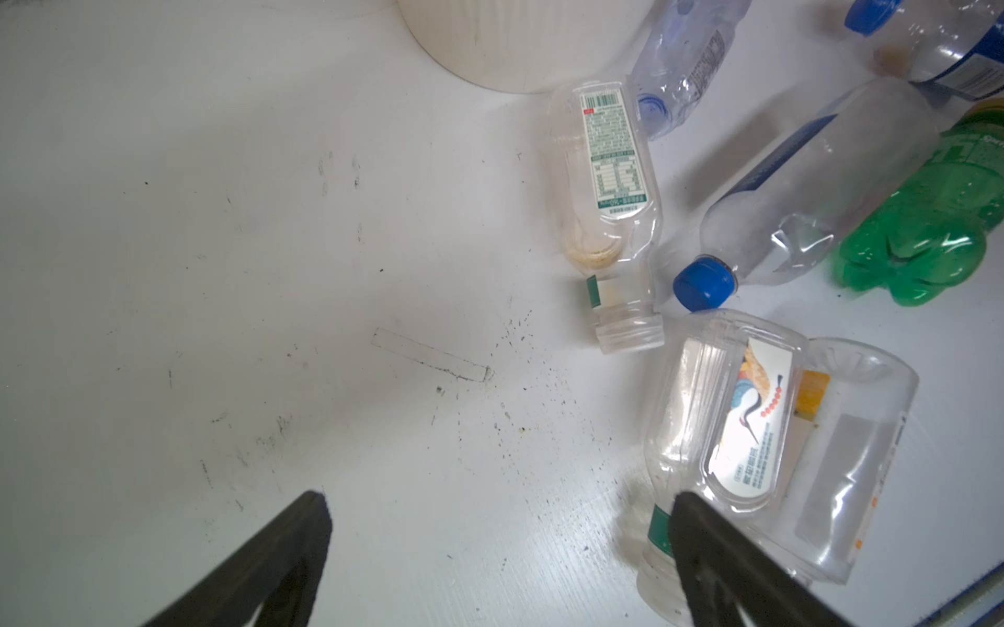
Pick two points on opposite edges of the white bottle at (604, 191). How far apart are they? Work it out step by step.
Physical size ≈ 15.5 cm
Edges: (583, 83), (635, 350)
Size in pixels = √((635 - 583)² + (350 - 83)²) = 272 px
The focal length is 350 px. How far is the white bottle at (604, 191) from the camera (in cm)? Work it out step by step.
Depth = focal length · physical size / size in pixels = 350 · 15.5 / 272 = 19.9 cm
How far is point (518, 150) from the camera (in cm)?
27.1
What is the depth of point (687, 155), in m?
0.27
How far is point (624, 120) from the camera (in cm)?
21.1
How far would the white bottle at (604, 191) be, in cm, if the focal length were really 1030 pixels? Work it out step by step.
Depth = focal length · physical size / size in pixels = 1030 · 15.5 / 272 = 58.7 cm
